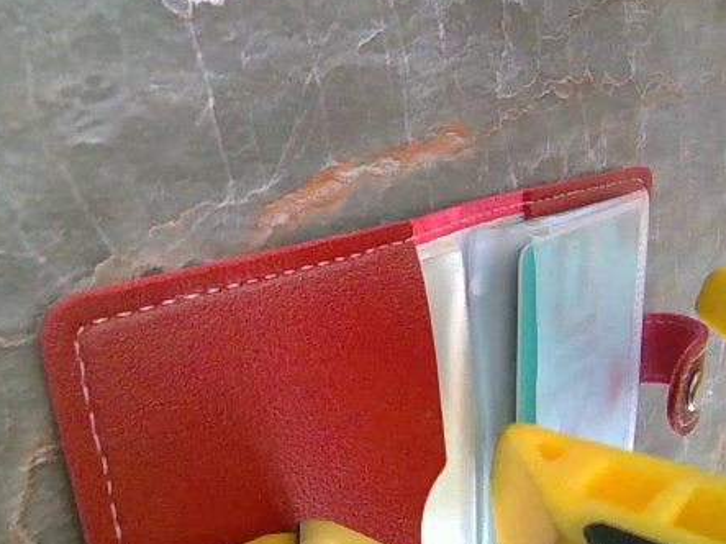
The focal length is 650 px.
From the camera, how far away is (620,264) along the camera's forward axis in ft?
0.542

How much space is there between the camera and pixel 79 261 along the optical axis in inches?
2.76

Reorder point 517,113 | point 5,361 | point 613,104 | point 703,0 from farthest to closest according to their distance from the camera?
point 703,0 > point 613,104 > point 517,113 > point 5,361

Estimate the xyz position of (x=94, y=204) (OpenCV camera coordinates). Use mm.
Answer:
(-30, -8, 71)

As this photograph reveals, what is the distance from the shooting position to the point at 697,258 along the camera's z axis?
0.233m

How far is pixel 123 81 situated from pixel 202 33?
0.50 inches

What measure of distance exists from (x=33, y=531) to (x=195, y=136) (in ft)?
0.167

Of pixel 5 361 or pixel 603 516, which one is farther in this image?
pixel 603 516

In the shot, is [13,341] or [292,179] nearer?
[13,341]

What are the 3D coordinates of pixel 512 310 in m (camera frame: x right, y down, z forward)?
(0.029, 0.008, 0.131)

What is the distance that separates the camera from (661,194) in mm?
201

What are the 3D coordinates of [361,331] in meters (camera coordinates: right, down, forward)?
(0.000, 0.009, 0.099)

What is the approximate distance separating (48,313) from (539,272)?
0.309ft

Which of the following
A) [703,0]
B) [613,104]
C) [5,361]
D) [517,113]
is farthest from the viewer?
[703,0]

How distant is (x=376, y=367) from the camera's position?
0.101m

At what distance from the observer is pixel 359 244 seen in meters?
0.099

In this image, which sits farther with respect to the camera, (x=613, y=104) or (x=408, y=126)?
(x=613, y=104)

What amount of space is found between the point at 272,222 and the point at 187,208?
0.046ft

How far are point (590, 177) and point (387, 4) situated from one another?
0.078m

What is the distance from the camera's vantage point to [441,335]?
4.56 inches

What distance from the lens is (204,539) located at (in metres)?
0.080

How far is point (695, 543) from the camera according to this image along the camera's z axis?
0.086 metres

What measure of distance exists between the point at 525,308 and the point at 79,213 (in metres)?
0.087
